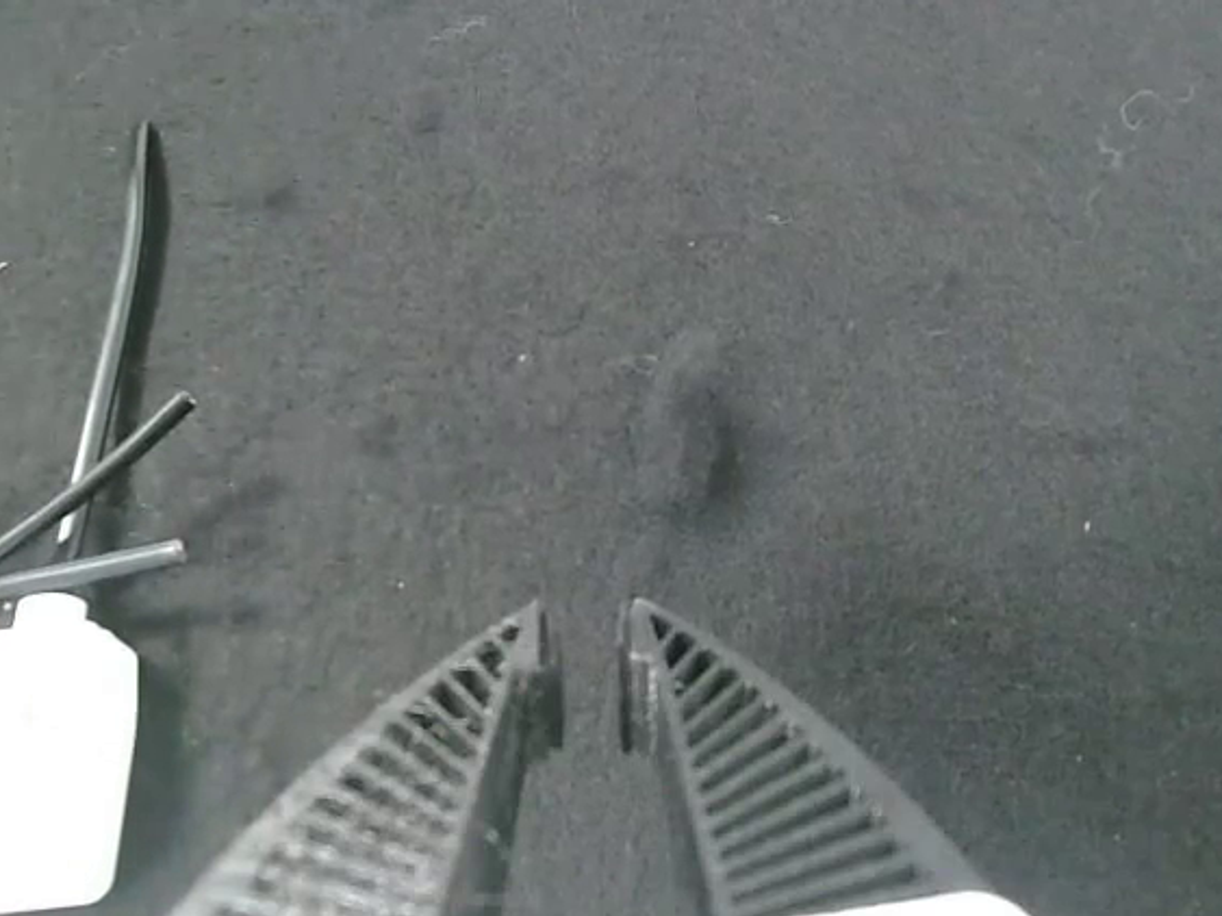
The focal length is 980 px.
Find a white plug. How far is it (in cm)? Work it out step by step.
Position in the image: (46, 682)
Edge pixels: (51, 593), (51, 908)
Apparent size = 908 − 593 = 315 px
True size ≈ 6.0 cm
Depth = focal length × true size / apparent size = 980 × 6.0 / 315 = 18.7 cm
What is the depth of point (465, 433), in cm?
21.2
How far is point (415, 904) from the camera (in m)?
0.085
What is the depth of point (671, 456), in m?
0.207
